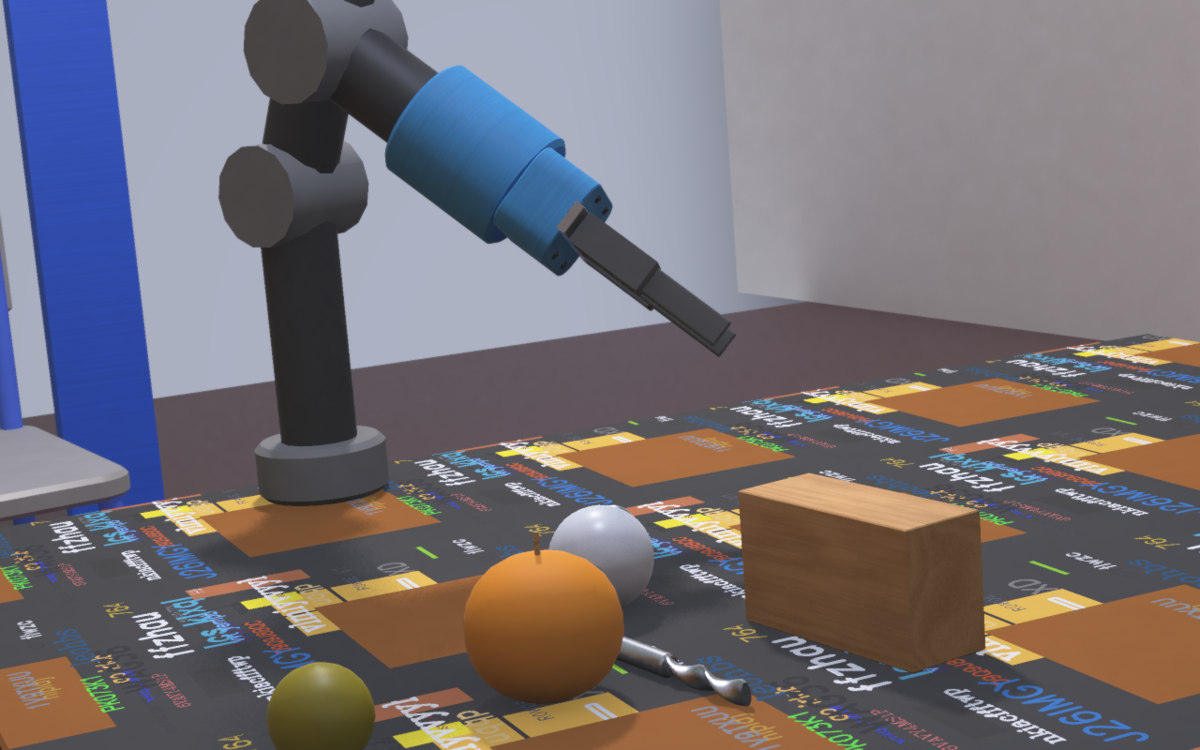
**I'd like to know which is nearer the camera: the spot at pixel <387, 542> or the block seen at <863, 570>.
A) the spot at pixel <387, 542> B) the block seen at <863, 570>**
B

**Can you tell how far the bulb seen at <609, 547> is from the camera?
A) 96.4 cm B) 156.0 cm**
A

**What's the distance from my viewpoint to the spot at pixel <829, 464>?
A) 57.9 cm B) 274.5 cm C) 126.0 cm**
C

**Compared to the spot at pixel <1112, 298>, how much farther from the lens is the spot at pixel <756, 278>?
A) 68.2 cm B) 130.2 cm**
B

**Which is nearest the camera out of the spot at pixel <1194, 655> and the spot at pixel <1164, 229>?
A) the spot at pixel <1194, 655> B) the spot at pixel <1164, 229>**
A

**Is the spot at pixel <500, 127> at less than 300 cm from the camera?
A) No B) Yes**
B

**Let me check the distance from the spot at pixel <500, 127> to the block seen at <863, 570>.
A) 16.8 cm B) 35.0 cm C) 8.1 cm**
B

